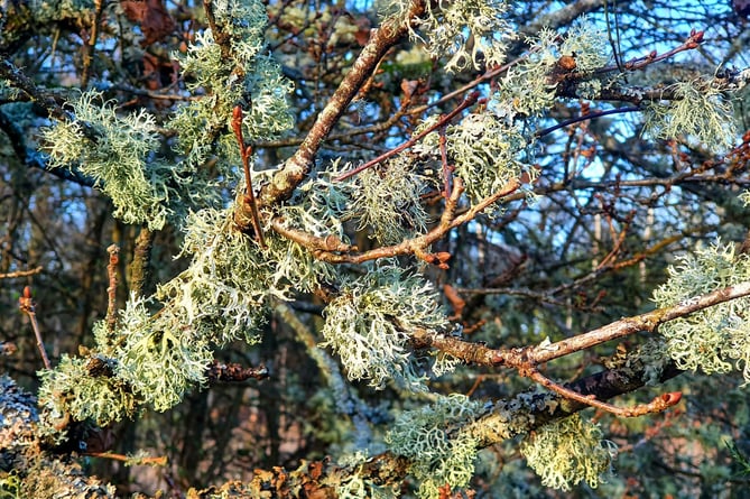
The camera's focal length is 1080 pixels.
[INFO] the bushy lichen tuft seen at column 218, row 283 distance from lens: 53.5 cm
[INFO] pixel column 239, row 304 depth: 54.0 cm
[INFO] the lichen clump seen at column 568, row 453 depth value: 57.4 cm
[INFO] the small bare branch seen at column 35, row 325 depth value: 61.7 cm
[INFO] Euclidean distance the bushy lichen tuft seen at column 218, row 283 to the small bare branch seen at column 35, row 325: 14.5 cm
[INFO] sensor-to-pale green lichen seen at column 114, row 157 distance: 58.8 cm
